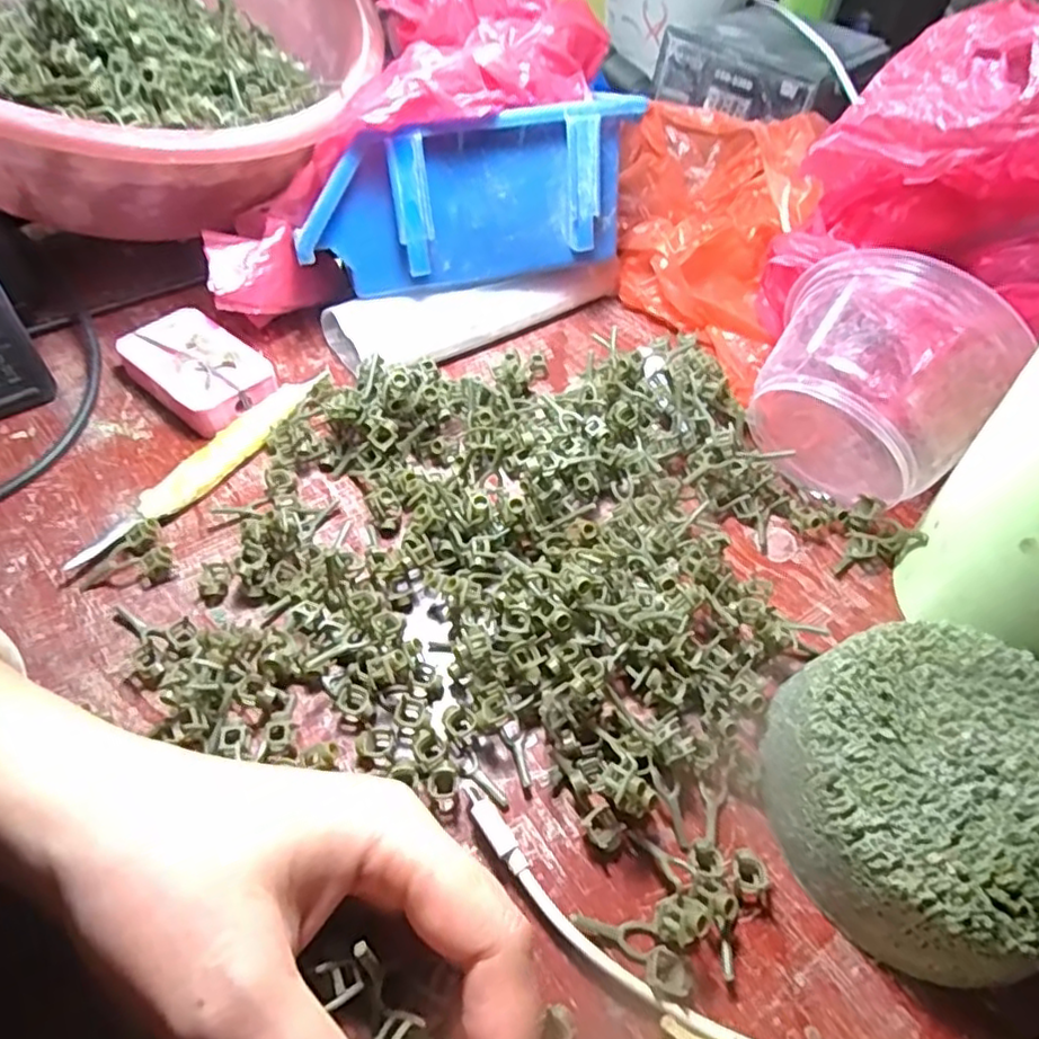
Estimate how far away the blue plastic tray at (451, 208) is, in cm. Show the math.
Edges: (297, 231), (619, 176)
Real size across the view ≈ 16.1 cm
Apparent size = sqrt((619 - 297)^2 + (231 - 176)^2) = 327 px
Focal length ≈ 700 px
Depth = focal length * real size / apparent size = 700 * 16.1 / 327 = 34.5 cm
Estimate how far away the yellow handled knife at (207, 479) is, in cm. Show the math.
Edges: (71, 573), (327, 371)
Real size across the view ≈ 14.9 cm
Apparent size = sqrt((327 - 71)^2 + (573 - 371)^2) = 326 px
Depth = focal length * real size / apparent size = 700 * 14.9 / 326 = 32.0 cm
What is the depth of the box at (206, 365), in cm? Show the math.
Edges: (115, 343), (277, 387)
Real size across the view ≈ 8.3 cm
Apparent size = sqrt((277 - 115)^2 + (387 - 343)^2) = 168 px
Depth = focal length * real size / apparent size = 700 * 8.3 / 168 = 34.6 cm
